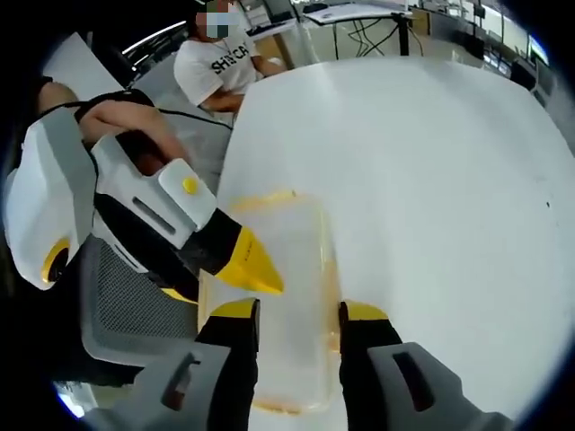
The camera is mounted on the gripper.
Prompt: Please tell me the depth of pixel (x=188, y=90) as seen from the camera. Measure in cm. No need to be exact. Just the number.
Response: 49

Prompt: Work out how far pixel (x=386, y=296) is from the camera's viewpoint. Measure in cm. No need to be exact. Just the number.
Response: 16

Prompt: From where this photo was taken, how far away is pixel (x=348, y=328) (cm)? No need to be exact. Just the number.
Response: 8

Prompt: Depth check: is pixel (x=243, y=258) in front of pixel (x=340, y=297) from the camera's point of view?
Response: Yes

